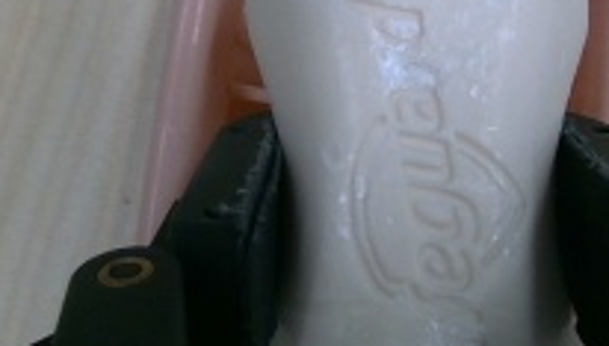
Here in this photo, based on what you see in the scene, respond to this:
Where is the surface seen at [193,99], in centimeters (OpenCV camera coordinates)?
(-2.0, -1.4, 11.7)

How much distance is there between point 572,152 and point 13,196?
0.123 m

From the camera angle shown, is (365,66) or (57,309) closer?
(365,66)

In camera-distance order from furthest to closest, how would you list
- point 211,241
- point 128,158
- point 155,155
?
point 128,158 → point 155,155 → point 211,241

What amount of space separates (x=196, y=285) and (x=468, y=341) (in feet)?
0.100

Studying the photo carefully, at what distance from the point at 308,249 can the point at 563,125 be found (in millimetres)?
39

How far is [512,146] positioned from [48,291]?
0.379 feet

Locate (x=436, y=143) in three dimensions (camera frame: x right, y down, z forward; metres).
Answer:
(0.015, -0.003, 0.073)

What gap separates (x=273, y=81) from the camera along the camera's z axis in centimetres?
8.3

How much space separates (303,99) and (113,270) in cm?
2.8

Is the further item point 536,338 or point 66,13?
point 66,13

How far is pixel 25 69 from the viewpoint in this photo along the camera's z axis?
151mm

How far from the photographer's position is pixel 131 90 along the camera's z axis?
0.488 ft

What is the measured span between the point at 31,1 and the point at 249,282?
11.1 cm

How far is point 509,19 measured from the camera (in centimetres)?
7.3

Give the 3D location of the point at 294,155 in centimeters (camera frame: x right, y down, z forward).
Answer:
(-0.1, -0.2, 8.0)

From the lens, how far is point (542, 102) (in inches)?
2.99

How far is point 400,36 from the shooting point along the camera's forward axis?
7.4 centimetres

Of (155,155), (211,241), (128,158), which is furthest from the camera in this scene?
(128,158)

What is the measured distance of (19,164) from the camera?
151 mm

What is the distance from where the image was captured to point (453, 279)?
0.235ft

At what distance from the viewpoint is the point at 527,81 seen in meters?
0.075

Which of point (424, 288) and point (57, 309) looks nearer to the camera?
point (424, 288)
